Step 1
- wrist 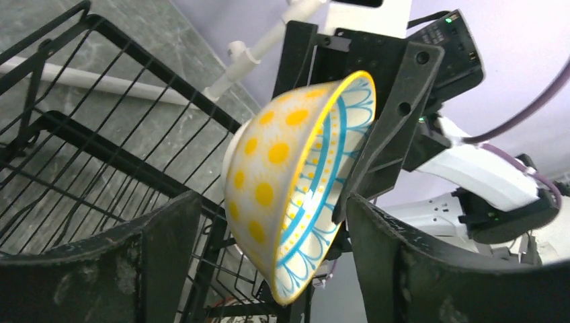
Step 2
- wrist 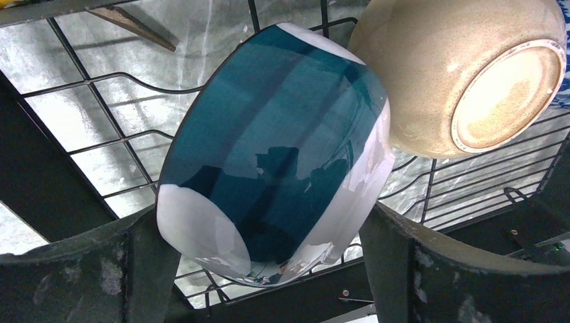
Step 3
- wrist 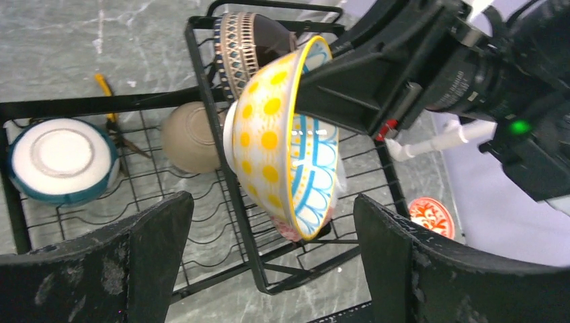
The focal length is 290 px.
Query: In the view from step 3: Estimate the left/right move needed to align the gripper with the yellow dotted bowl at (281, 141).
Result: 5 millimetres to the right.
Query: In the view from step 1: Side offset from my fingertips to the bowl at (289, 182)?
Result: 8 millimetres to the right.
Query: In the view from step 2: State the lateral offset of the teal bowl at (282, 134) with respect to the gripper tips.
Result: 6 millimetres to the right.
